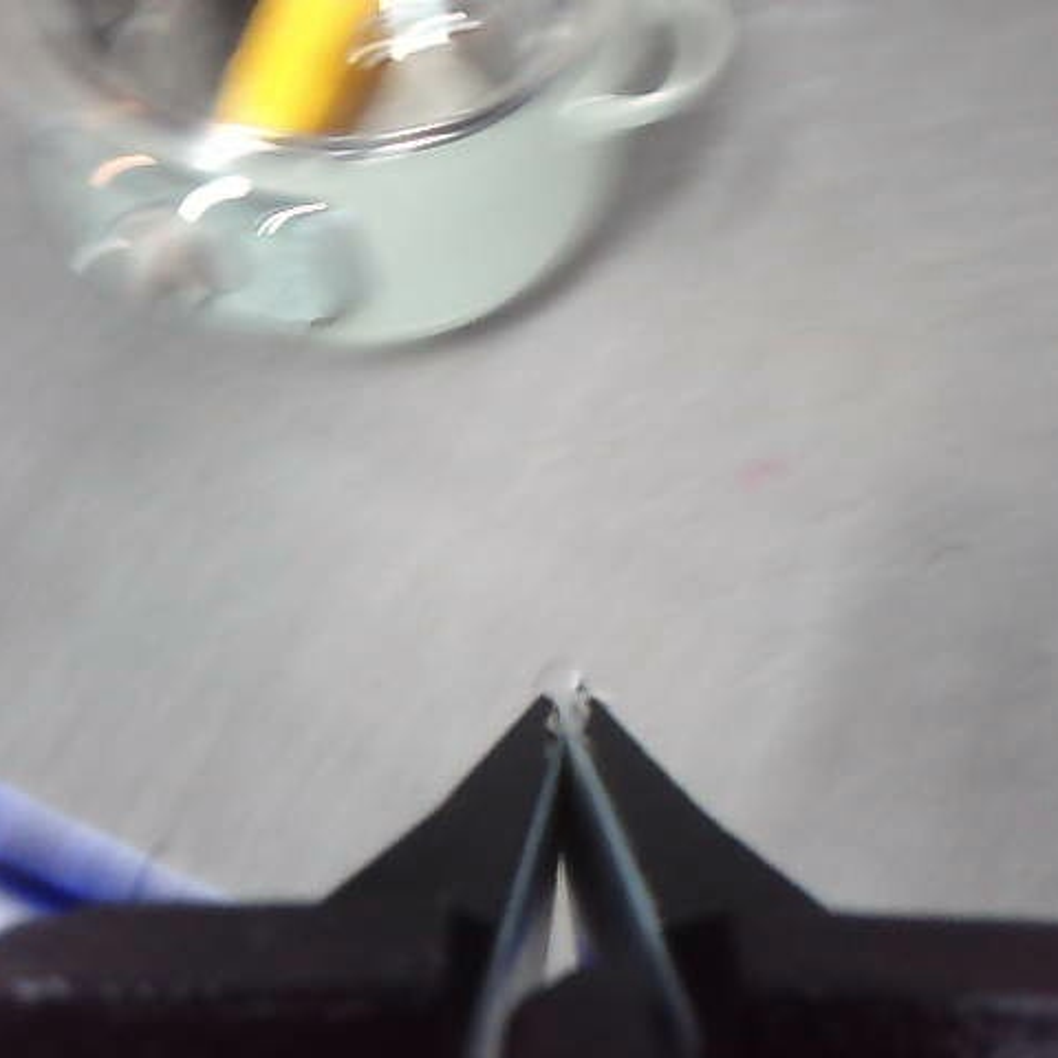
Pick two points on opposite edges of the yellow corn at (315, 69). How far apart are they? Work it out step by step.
Actual size: about 7.2 cm
Opposite edges: (228, 69), (380, 69)
Size in the image = 380 - 228 = 152 px
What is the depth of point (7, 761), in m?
0.379
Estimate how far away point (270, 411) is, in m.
0.439
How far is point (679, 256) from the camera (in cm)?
48.7
